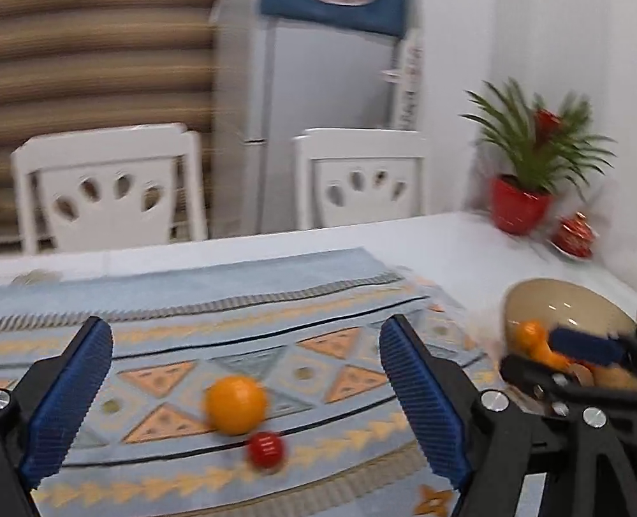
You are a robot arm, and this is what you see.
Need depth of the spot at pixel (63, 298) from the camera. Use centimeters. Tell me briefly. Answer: Looks like 44.0 cm.
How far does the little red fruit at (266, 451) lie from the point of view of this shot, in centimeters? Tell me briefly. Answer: About 29.9 cm.
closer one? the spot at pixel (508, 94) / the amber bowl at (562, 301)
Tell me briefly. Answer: The amber bowl at (562, 301), by the look of it.
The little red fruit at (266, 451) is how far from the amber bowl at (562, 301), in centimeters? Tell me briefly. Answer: 49.2 cm or so.
